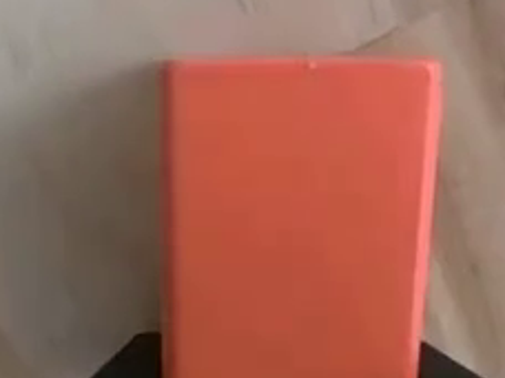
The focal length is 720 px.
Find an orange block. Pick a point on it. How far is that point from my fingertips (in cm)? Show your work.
Where the fingertips would meet: pixel (271, 360), depth ≈ 10.9 cm
Orange block: pixel (302, 135), depth ≈ 7.4 cm
Forward = object depth − fingertip depth = 7.4 − 10.9 = -3.5 cm
Right of the fingertips ≈ 0.0 cm
Down from the fingertips ≈ -2.9 cm
Straight-line distance = √(forward² + right² + down²) = √((-3.5)² + 0.0² + (-2.9)²) = 4.5 cm
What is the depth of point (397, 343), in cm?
7.9
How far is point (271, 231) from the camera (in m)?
0.076
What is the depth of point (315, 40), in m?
0.103
